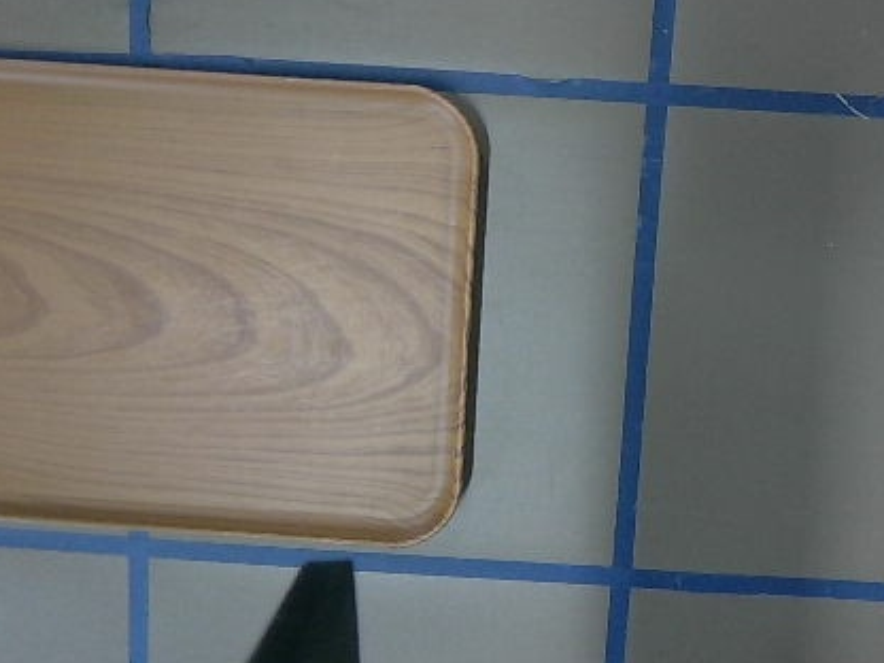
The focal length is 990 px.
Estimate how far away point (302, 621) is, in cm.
12.8
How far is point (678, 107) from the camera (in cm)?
46.8
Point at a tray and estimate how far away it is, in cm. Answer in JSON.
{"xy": [181, 290], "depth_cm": 48.1}
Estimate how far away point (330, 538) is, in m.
0.490
